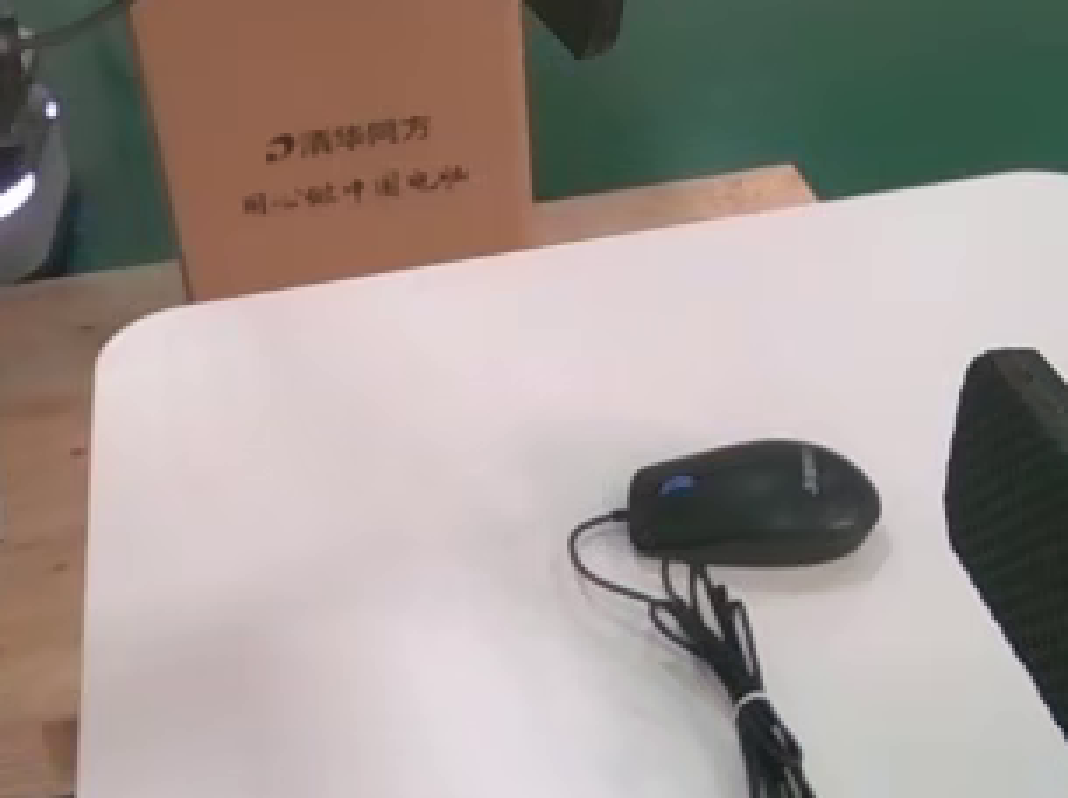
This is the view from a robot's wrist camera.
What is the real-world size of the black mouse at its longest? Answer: 8.9 cm
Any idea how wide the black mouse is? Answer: 4.4 cm
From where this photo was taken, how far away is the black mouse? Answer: 54.6 cm
